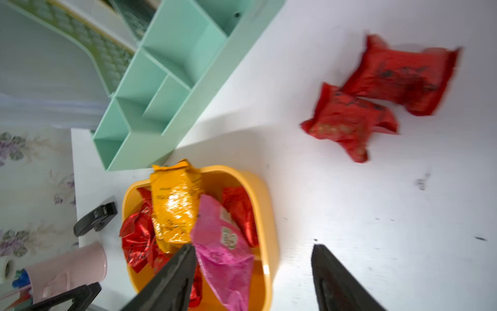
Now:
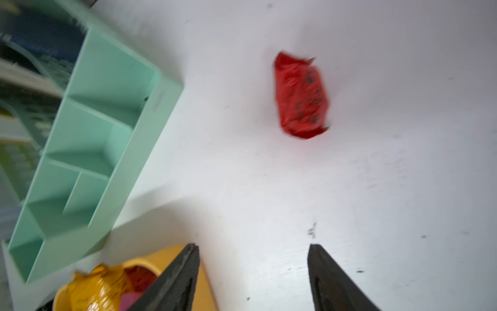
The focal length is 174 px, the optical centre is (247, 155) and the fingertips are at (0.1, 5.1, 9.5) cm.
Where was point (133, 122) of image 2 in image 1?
[228, 30]
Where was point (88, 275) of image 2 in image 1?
[171, 168]
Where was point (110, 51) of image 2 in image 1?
out of view
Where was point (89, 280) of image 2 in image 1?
[172, 172]
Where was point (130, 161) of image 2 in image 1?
[213, 76]
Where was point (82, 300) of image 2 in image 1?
[164, 188]
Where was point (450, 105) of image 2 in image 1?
out of view
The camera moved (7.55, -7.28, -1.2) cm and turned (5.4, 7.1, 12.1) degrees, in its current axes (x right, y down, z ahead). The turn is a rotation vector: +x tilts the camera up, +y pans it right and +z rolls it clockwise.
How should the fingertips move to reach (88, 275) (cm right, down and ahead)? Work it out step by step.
In image 1: (171, 168)
Lens distortion: small, but non-square pixels can throw off triangulation
Depth by eye ~ 19.0 cm
Right of the camera ~ -17.4 cm
Down from the camera ~ 12.3 cm
From the fingertips = (right, down, depth) - fingertips = (-17.4, 12.3, 19.0) - (0.1, 5.1, 9.5) = (-17.5, 7.2, 9.5) cm
If I closed now, would that point be between the fingertips? no
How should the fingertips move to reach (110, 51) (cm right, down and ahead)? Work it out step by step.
In image 1: out of view, so can't triangulate
Depth by eye ~ 21.0 cm
Right of the camera ~ -16.6 cm
Down from the camera ~ -11.6 cm
From the fingertips = (right, down, depth) - fingertips = (-16.6, -11.6, 21.0) - (0.1, 5.1, 9.5) = (-16.7, -16.7, 11.5) cm
If I closed now, would that point be between the fingertips? no
